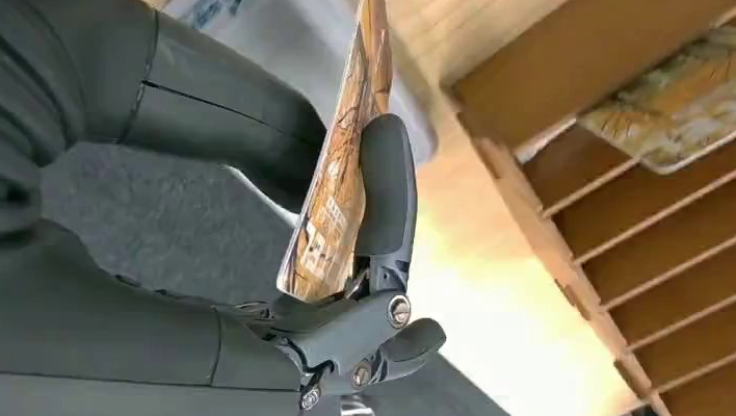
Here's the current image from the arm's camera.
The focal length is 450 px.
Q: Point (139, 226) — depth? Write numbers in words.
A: one hundred nineteen centimetres
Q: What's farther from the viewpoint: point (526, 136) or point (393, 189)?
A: point (526, 136)
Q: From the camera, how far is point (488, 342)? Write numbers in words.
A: thirty-eight centimetres
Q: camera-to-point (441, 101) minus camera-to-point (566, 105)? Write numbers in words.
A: six centimetres
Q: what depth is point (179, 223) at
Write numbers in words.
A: one hundred twenty centimetres
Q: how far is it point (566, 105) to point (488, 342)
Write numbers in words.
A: twenty-five centimetres
